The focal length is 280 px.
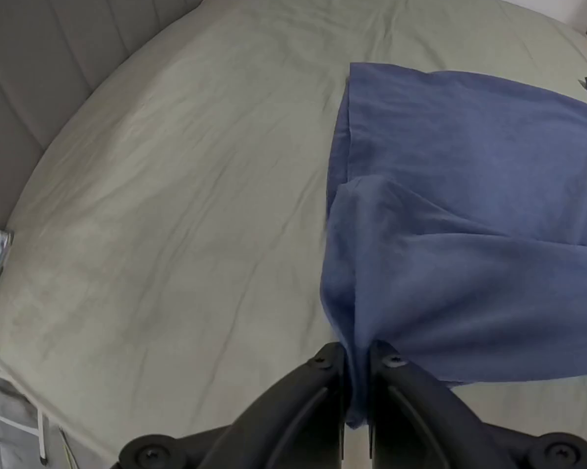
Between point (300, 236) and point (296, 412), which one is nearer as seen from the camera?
point (296, 412)

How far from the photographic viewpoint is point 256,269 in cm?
19.4

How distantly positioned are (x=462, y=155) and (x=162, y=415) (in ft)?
1.028

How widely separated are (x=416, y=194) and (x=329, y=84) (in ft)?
0.598

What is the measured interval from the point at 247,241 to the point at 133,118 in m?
0.282

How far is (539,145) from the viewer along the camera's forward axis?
201mm

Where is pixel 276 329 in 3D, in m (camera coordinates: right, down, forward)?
(-0.012, 0.059, 0.171)

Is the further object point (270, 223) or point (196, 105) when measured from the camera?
point (196, 105)

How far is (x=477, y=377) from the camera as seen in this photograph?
129mm

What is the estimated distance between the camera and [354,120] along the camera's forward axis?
0.250m

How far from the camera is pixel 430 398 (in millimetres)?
61

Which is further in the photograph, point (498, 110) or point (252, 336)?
point (498, 110)

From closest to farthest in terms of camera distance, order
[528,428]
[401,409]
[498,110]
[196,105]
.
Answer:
[401,409] → [528,428] → [498,110] → [196,105]

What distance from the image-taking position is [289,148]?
0.807ft

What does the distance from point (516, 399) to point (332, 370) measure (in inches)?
5.90

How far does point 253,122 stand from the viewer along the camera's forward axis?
0.901 ft

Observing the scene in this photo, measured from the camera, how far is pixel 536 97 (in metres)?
0.234

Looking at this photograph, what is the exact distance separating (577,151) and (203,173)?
398mm

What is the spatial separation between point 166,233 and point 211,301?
0.250 feet

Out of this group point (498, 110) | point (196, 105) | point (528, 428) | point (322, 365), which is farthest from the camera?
point (196, 105)

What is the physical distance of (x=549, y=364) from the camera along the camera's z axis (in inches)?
4.60

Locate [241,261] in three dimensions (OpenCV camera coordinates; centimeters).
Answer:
(-3.7, 1.9, 19.9)

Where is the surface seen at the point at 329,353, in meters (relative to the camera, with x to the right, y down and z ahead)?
(0.012, 0.044, 0.096)
